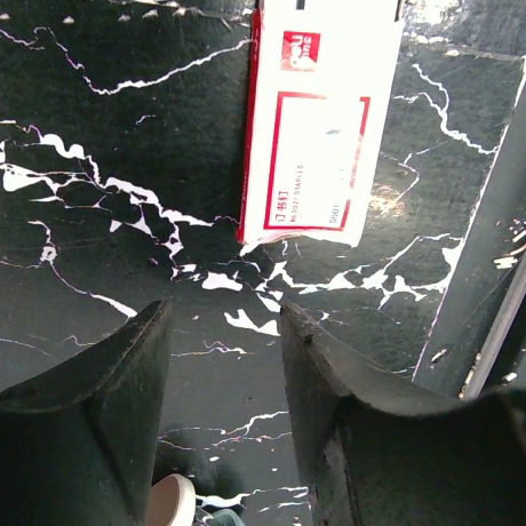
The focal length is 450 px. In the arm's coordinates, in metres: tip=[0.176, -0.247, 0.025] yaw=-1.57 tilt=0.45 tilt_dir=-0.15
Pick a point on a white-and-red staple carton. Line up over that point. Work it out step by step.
White-and-red staple carton: pixel (324, 57)
Where the gripper would land: (221, 290)
Error right in the image ~ 0.026 m
Error up in the image ~ 0.079 m
Image right, in the arm's axes = (cos(yaw), sin(yaw)) = (cos(-1.57), sin(-1.57)) = (0.001, -1.000)
Image up, in the arm's axes = (-sin(yaw), cos(yaw)) = (1.000, 0.001)
Move = error right * image right + error up * image up = 0.026 * (0.001, -1.000) + 0.079 * (1.000, 0.001) = (0.079, -0.026) m
Goal = tip + move = (0.176, -0.247) + (0.079, -0.026) = (0.255, -0.273) m
Distance to move = sqrt(0.079**2 + (-0.026)**2) = 0.083 m
Lined up already (within 0.02 m)? 0.083 >= 0.02, so no
